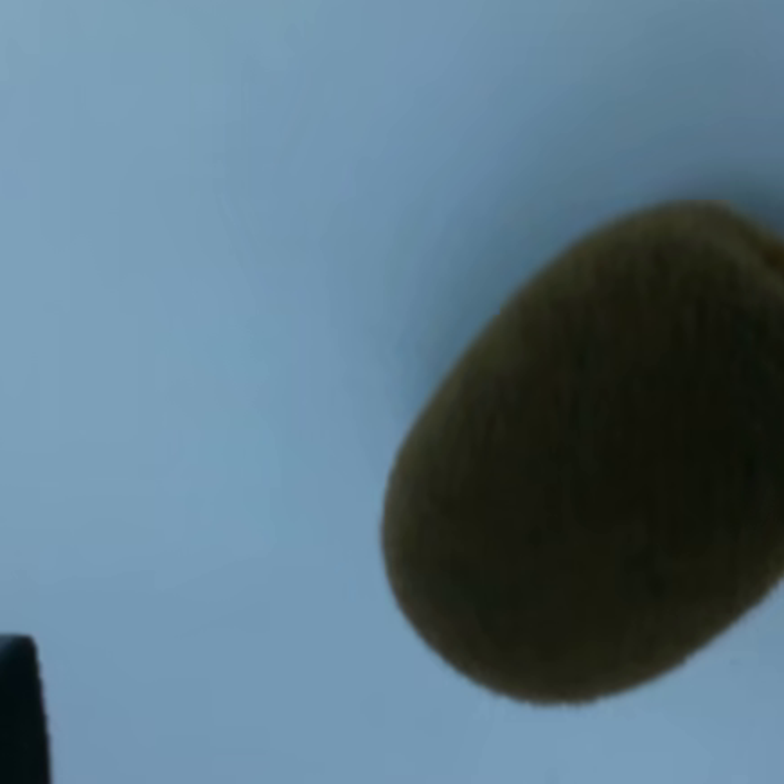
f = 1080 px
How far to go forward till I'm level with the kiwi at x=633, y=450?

2.9 cm

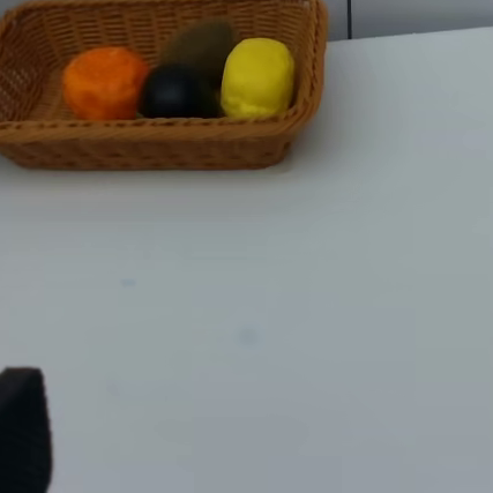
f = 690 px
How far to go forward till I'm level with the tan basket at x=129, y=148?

41.8 cm

